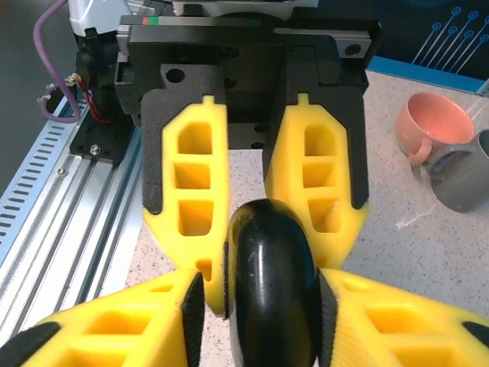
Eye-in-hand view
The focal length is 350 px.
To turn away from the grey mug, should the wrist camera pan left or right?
Left.
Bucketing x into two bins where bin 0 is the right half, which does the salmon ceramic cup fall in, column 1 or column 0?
Column 0.
